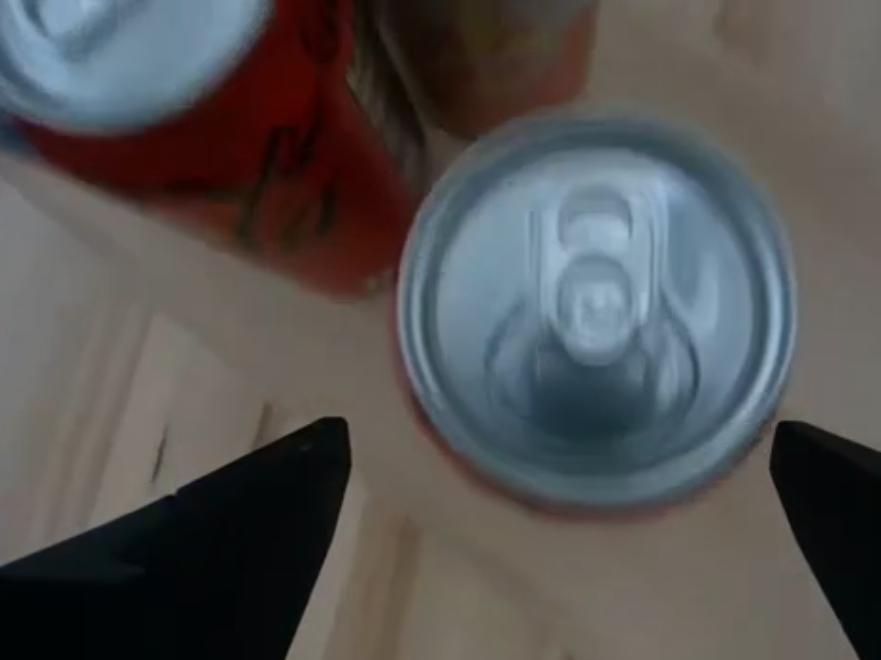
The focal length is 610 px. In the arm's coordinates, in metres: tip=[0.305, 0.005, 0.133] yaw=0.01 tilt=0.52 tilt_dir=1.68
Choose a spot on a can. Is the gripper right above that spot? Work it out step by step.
Can: at (597, 285)
Spot straight below the gripper: (568, 451)
Error right in the image ≈ 0.004 m
Error up in the image ≈ 0.024 m
Image right, in the arm's axes = (cos(yaw), sin(yaw)) = (cos(0.01), sin(0.01)) = (1.000, 0.010)
Image up, in the arm's axes = (-sin(yaw), cos(yaw)) = (-0.010, 1.000)
Move = error right · image right + error up · image up = 0.004 · (1.000, 0.010) + 0.024 · (-0.010, 1.000) = (0.004, 0.024) m
Goal = tip + move = (0.305, 0.005) + (0.004, 0.024) = (0.309, 0.029) m
Distance to move = √(0.004² + 0.024²) = 0.024 m
Lined up (within 0.02 m)? 0.024 ≥ 0.02, so no
